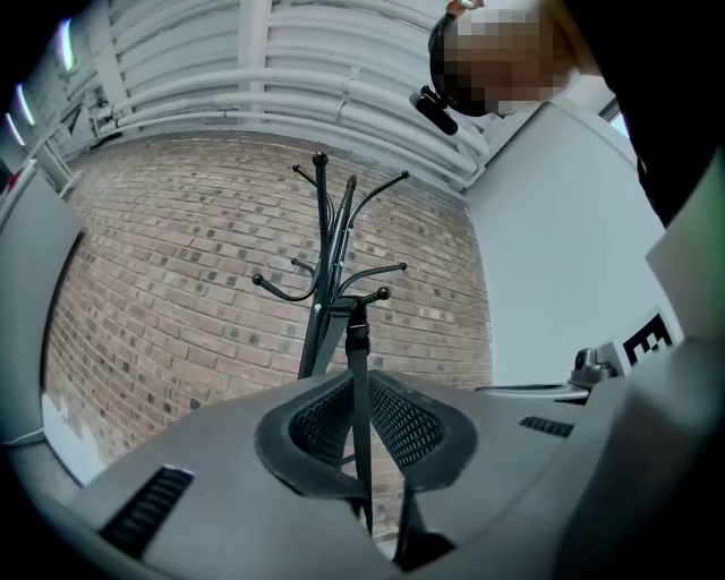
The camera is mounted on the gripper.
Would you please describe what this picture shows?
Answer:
A black coat stand with curved hooks stands in front of a brick wall, seen past a gripper's jaws, with a person wearing a head-mounted device at the upper right and white pipes along the ceiling.
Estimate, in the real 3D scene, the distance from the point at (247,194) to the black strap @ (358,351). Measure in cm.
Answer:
89.1 cm
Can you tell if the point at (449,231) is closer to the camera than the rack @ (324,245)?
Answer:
No
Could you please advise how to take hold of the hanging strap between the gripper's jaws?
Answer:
Close the jaws gently around it.
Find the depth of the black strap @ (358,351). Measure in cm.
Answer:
26.7 cm
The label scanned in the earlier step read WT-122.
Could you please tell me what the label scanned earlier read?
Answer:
The label read WT-122.
